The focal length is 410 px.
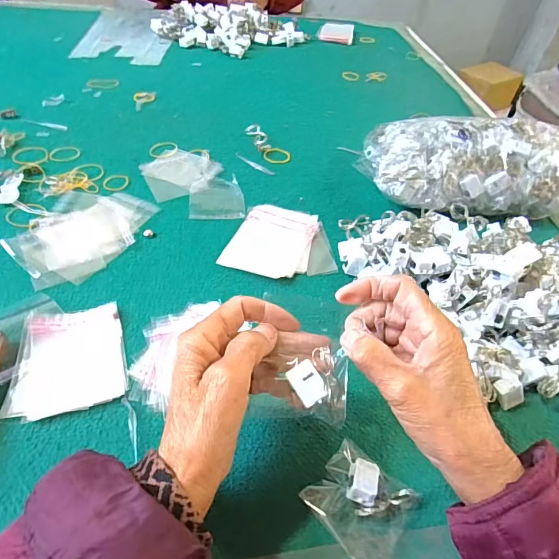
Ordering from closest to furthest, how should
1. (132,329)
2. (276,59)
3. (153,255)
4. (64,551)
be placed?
(64,551)
(132,329)
(153,255)
(276,59)

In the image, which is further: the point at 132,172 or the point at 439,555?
the point at 132,172

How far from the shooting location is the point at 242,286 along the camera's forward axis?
41.9 cm

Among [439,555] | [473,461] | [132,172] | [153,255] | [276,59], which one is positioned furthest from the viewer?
[276,59]

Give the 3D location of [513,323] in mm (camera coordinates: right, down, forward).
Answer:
(214, 40, 373)

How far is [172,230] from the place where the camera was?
0.466 meters

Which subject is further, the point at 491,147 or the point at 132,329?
the point at 491,147

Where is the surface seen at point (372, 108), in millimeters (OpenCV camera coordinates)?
(164, -302, 718)

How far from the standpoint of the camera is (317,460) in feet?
1.010

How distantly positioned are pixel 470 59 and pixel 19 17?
1863mm

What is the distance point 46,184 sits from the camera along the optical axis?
1.642 ft

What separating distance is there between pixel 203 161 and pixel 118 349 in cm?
30.1

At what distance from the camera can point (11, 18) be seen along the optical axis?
34.19 inches

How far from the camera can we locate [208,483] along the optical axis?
0.727ft

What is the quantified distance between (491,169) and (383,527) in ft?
1.317

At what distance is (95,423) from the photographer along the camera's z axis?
0.315m

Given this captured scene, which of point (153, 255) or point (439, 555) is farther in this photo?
point (153, 255)

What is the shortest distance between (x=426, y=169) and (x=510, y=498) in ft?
1.188

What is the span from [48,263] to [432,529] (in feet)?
1.352

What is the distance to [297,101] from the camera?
2.315 feet

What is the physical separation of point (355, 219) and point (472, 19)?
71.85 inches

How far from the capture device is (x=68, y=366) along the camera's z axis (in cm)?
34.2

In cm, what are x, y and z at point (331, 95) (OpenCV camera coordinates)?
(9.3, -33.1, 73.6)
